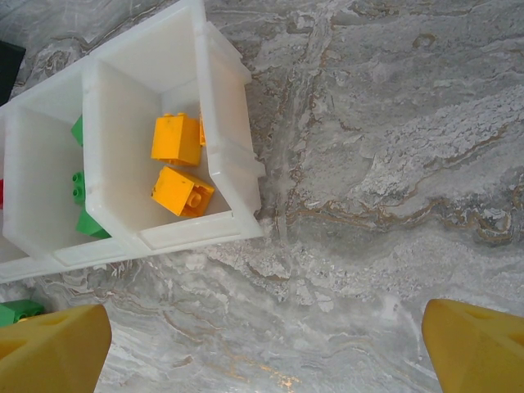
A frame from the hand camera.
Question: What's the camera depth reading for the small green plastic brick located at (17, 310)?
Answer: Somewhere near 36.2cm.

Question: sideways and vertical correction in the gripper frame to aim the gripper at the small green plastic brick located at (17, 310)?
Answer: Shift 28.1cm to the left and 20.0cm down.

